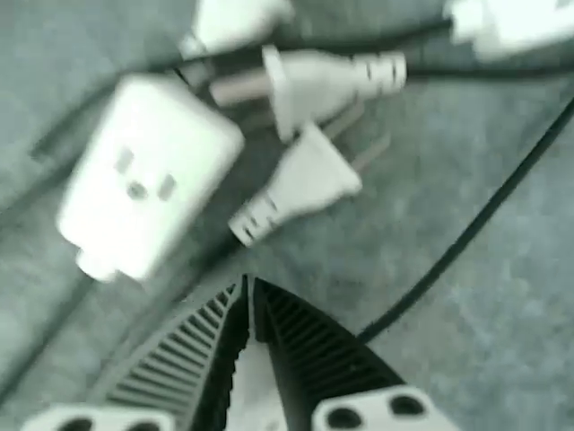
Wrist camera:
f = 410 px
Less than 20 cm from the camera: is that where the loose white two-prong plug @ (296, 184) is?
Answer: Yes
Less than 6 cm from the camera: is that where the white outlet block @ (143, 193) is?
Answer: No
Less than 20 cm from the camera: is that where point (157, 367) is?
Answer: Yes
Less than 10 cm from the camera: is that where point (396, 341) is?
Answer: No
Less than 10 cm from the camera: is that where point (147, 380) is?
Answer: Yes
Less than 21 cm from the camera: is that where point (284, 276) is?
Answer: Yes
